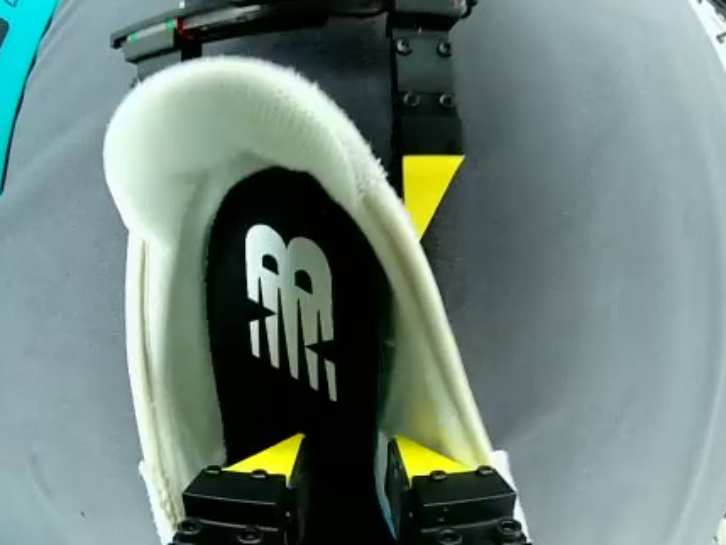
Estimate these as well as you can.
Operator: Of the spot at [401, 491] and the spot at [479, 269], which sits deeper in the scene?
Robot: the spot at [479, 269]
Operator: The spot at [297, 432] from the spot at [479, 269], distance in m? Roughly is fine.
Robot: 0.11 m
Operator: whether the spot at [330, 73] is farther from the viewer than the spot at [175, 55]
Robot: yes
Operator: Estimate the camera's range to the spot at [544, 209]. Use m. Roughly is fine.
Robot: 0.16 m
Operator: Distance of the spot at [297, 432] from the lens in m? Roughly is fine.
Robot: 0.12 m
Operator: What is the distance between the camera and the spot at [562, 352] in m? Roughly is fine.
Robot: 0.16 m
